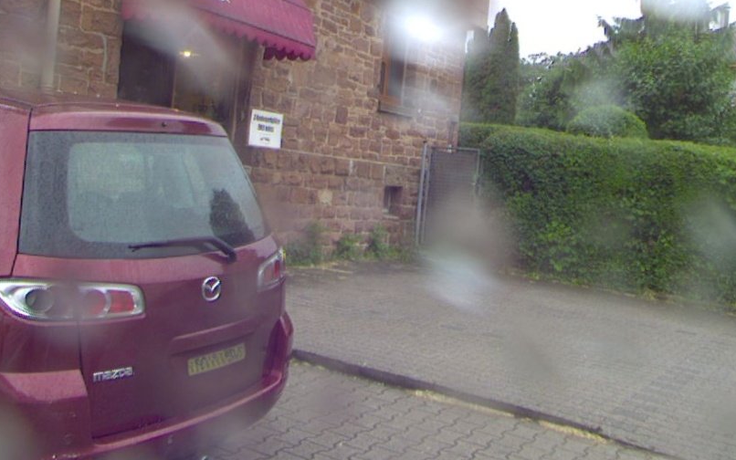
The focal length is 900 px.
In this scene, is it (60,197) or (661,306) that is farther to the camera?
(661,306)

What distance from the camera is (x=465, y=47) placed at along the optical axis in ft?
50.5

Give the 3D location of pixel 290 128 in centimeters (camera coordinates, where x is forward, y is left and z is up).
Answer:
(1112, 95, 122)

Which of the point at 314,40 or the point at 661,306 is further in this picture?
the point at 661,306

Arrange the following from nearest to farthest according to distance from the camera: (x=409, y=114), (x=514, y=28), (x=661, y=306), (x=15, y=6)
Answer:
(x=15, y=6) → (x=661, y=306) → (x=409, y=114) → (x=514, y=28)

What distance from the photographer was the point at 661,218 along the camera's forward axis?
12.2 metres

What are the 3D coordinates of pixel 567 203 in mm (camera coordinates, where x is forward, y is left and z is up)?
(12808, -2854, 364)

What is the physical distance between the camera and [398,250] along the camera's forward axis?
45.0 ft

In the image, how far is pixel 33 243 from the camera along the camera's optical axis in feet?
9.46

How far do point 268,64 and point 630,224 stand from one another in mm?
5440

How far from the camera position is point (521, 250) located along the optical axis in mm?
13120

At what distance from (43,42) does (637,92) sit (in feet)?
44.9

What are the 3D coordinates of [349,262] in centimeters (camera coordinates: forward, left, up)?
(1230, 25, -41)

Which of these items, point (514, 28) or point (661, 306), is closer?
point (661, 306)

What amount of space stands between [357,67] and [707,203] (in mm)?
5005

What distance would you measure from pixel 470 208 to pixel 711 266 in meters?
3.58

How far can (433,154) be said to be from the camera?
46.1ft

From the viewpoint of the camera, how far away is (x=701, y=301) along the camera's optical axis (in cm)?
1200

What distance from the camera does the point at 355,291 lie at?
968 centimetres

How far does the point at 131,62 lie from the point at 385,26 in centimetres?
504

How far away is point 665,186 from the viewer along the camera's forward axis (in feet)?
40.1

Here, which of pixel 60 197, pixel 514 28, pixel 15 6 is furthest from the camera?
pixel 514 28

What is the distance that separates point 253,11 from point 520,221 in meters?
5.69
